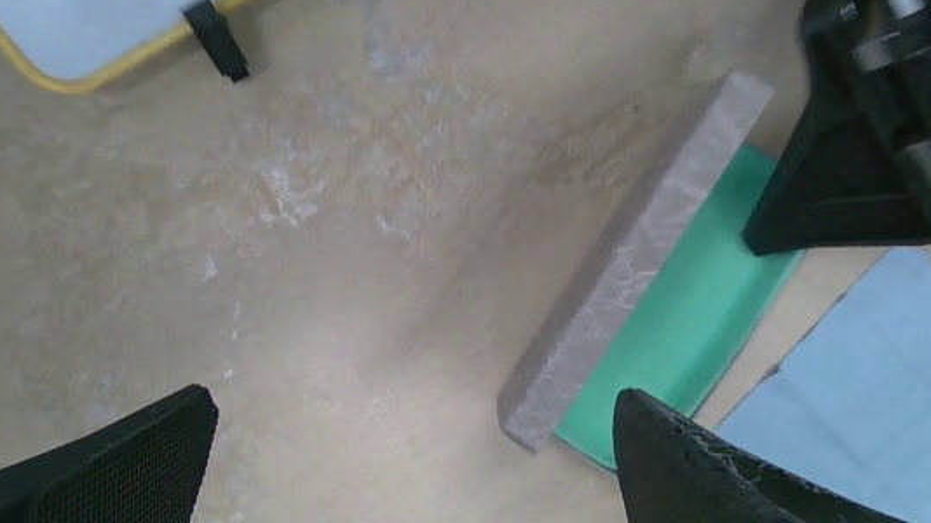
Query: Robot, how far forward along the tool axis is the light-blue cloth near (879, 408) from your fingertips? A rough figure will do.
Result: approx. 95 millimetres
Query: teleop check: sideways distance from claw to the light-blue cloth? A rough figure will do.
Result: 217 millimetres right
